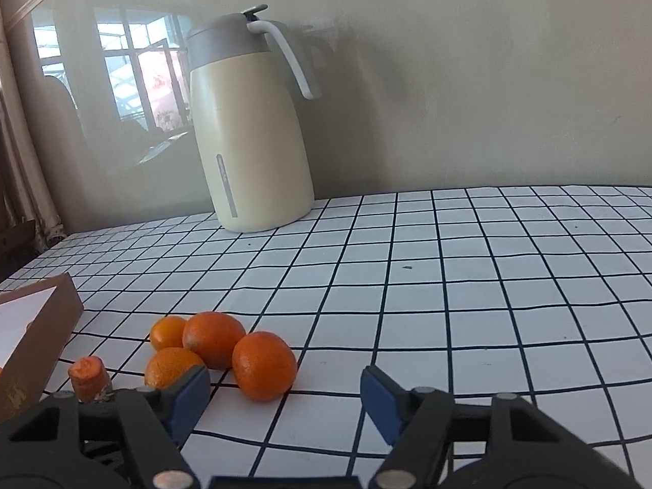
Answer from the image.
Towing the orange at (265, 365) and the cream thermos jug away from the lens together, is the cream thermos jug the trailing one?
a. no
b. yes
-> a.
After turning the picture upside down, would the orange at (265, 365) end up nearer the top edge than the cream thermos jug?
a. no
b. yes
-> b.
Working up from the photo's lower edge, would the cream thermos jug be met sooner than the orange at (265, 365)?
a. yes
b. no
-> b.
